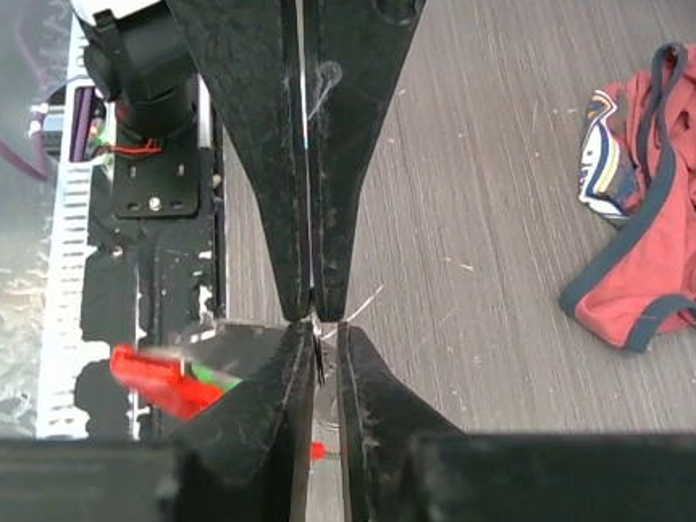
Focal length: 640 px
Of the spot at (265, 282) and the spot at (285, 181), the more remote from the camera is the spot at (265, 282).
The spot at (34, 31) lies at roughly 22.8 inches from the camera.
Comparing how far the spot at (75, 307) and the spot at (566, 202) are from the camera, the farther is the spot at (566, 202).
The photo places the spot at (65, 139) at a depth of 21.3 inches.
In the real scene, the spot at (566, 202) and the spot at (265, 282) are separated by 10.9 inches, point to point.
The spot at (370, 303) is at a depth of 20.2 inches.
